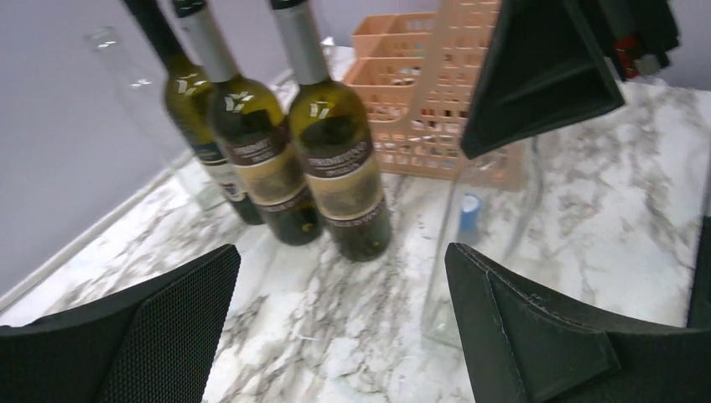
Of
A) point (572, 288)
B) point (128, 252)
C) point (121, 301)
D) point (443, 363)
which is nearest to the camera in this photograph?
point (121, 301)

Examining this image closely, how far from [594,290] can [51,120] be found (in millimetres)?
709

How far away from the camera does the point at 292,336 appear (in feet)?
1.274

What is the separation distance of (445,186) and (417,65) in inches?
8.09

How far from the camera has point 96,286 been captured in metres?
0.493

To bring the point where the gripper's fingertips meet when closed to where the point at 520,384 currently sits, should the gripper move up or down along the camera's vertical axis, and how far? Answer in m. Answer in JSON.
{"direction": "down", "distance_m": 0.023}

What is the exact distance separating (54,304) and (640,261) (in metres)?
0.714

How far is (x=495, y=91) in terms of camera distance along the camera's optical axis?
18.3 cm

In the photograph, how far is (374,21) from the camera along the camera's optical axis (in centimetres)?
68.4

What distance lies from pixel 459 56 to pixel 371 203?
0.563ft

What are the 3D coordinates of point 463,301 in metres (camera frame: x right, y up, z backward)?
(0.037, -0.034, -0.129)

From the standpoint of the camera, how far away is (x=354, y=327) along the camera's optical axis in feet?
1.251

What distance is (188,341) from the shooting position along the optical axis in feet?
0.342

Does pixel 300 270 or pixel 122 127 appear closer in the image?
pixel 300 270

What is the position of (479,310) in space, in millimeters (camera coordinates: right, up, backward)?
(37, -32, -112)

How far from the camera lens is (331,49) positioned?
833 millimetres

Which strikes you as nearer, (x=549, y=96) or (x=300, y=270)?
(x=549, y=96)

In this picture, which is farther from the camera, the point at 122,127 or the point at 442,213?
the point at 122,127

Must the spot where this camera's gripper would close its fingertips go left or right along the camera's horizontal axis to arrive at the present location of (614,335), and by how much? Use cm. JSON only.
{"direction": "right", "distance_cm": 4.6}

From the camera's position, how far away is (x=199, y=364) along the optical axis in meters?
0.111

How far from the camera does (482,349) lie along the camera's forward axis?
110 mm

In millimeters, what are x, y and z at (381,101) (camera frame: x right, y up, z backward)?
(34, 155, -537)

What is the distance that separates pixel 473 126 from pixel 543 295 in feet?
0.419

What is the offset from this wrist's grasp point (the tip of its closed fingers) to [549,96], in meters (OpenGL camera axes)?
(0.100, 0.072, -0.026)

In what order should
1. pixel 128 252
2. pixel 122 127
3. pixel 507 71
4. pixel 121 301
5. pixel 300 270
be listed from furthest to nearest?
pixel 122 127 → pixel 128 252 → pixel 300 270 → pixel 507 71 → pixel 121 301

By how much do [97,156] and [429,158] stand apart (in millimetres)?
510

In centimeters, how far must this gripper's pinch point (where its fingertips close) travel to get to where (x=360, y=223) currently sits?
22.6
